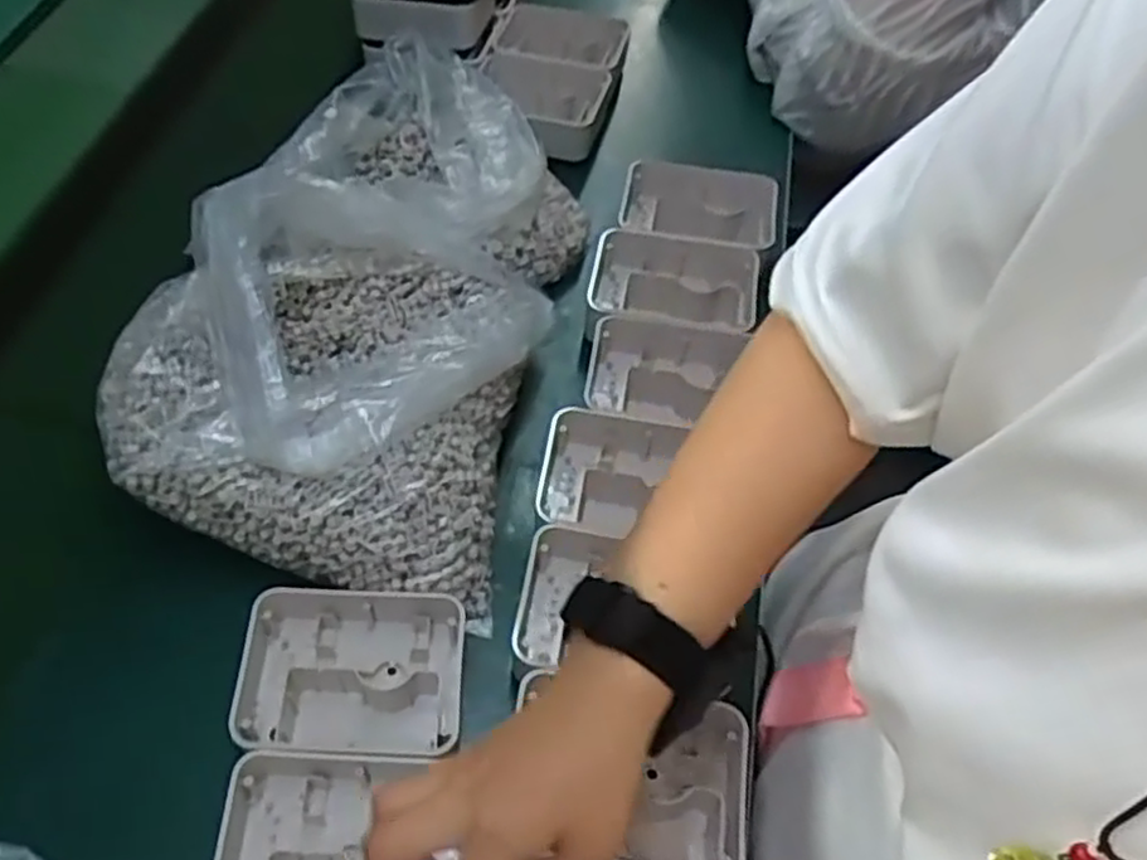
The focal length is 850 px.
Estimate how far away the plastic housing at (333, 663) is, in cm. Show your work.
Opposite edges: (237, 676), (462, 676)
Physical span ≈ 13.5 cm
Span in pixels = 462 − 237 = 225 px
Depth = focal length × physical span ÷ span in pixels = 850 × 13.5 ÷ 225 = 51.0 cm
